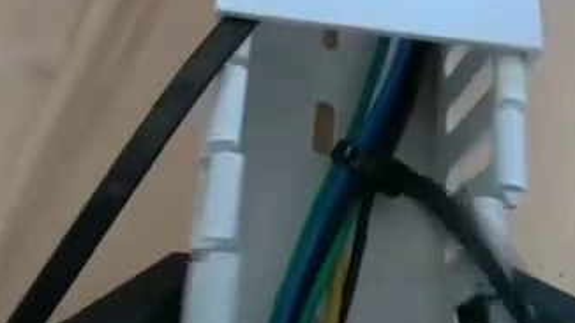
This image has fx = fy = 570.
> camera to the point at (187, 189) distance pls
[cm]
13.6 cm from the camera.
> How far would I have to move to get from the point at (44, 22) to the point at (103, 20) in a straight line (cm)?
Close to 1.5 cm.
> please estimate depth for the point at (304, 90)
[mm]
Close to 140 mm.
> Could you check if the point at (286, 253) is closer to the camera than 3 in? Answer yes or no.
No
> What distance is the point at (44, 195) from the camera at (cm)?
The point at (44, 195) sits about 13.0 cm away.
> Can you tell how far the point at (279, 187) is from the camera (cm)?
Around 13.0 cm.
